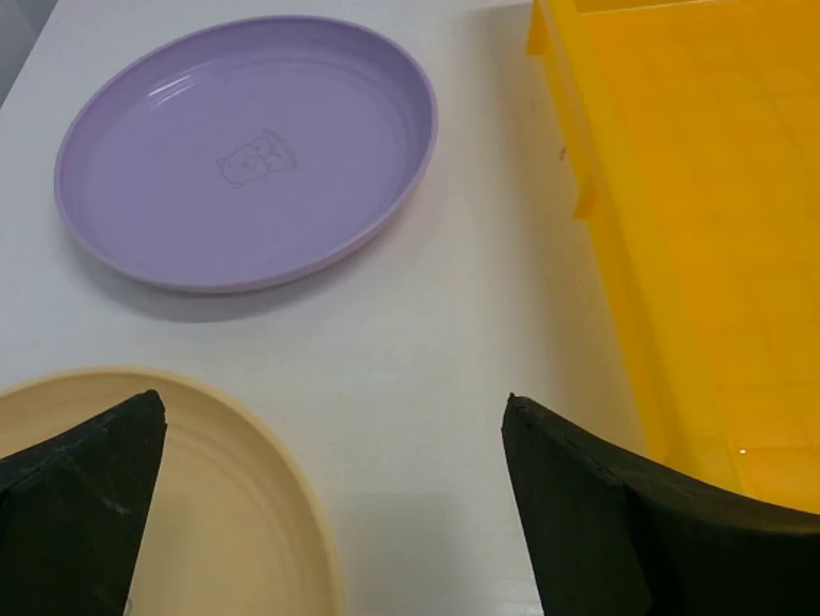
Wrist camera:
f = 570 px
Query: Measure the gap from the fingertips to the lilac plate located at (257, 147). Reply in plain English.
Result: Straight-line range from the fingertips to the lilac plate located at (257, 147): 23.0 cm.
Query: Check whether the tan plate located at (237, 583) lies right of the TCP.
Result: no
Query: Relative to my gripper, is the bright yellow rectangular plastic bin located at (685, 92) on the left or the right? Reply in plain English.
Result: To line up with the bright yellow rectangular plastic bin located at (685, 92), the gripper must shift right.
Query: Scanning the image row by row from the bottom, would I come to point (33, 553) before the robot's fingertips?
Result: Yes.
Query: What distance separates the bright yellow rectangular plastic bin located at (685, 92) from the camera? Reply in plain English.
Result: In camera coordinates, the bright yellow rectangular plastic bin located at (685, 92) has a depth of 31.2 cm.
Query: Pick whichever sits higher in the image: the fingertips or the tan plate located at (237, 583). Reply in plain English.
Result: In the image, the fingertips appear higher than the tan plate located at (237, 583).
